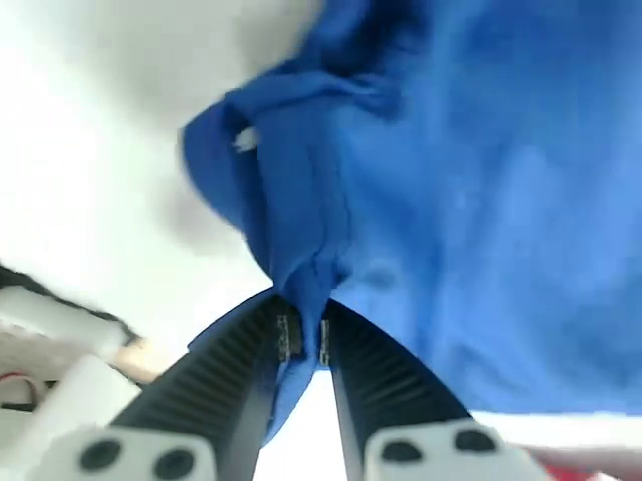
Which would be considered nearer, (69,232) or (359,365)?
(359,365)

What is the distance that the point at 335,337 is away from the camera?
0.114 metres

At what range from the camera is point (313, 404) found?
20.8 cm

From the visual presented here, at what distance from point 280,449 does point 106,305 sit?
111mm

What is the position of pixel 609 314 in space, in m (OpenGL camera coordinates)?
(0.094, -0.025, -0.152)

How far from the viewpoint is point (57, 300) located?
0.195 metres

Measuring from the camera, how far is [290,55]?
126 mm

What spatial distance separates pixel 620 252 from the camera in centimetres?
14.0

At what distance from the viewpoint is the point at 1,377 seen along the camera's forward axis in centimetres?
19.6

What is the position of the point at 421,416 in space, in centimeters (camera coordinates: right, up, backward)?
(1.7, -3.2, -8.4)

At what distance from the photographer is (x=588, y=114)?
0.120 metres

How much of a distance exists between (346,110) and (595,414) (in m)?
0.156

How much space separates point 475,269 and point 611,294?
0.044 m

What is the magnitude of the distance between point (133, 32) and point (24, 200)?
0.275 ft

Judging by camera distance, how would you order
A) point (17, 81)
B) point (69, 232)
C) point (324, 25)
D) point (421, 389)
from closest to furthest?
point (421, 389), point (324, 25), point (17, 81), point (69, 232)

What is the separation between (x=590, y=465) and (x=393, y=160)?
0.172 m

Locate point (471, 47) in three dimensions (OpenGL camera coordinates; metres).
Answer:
(0.035, 0.048, -0.114)

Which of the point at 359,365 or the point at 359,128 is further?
the point at 359,128

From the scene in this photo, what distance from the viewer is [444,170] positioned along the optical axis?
13.5 centimetres

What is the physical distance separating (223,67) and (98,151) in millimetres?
56

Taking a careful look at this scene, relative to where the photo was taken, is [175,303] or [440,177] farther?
[175,303]

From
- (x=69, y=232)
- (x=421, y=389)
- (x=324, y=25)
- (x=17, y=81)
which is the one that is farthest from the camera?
(x=69, y=232)

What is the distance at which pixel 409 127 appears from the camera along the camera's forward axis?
128 millimetres
